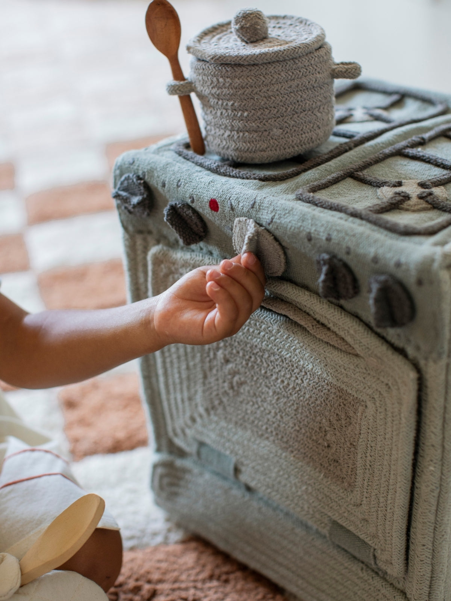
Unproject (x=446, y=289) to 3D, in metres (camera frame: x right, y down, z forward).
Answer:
(0.15, -0.01, 0.40)

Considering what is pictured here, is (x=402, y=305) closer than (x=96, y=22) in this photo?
Yes

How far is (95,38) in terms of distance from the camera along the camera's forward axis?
2.64 meters

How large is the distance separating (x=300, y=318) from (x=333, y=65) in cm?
25

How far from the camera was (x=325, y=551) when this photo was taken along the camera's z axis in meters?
0.64

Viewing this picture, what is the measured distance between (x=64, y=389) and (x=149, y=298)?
1.64 feet

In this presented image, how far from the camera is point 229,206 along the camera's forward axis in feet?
1.73

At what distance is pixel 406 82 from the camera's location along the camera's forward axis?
1511 millimetres

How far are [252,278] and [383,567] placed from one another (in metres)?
0.31

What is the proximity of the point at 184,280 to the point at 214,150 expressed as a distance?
0.48 ft

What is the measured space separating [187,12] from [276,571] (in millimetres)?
2529

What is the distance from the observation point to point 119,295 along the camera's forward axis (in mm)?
1208

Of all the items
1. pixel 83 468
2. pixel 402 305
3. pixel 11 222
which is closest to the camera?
pixel 402 305

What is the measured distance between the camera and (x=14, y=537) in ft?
2.01

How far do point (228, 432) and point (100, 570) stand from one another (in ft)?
0.67

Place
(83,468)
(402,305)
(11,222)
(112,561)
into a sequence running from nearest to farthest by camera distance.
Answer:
(402,305) < (112,561) < (83,468) < (11,222)

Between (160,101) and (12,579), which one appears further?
(160,101)

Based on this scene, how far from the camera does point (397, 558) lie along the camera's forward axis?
55cm

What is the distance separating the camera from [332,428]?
0.55 metres

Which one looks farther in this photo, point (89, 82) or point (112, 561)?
point (89, 82)

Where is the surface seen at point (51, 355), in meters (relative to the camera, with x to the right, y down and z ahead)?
(-0.20, 0.06, 0.66)

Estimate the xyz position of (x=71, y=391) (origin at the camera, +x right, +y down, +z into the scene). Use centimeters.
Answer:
(-27, 16, 103)

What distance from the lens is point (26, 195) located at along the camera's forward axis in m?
1.61
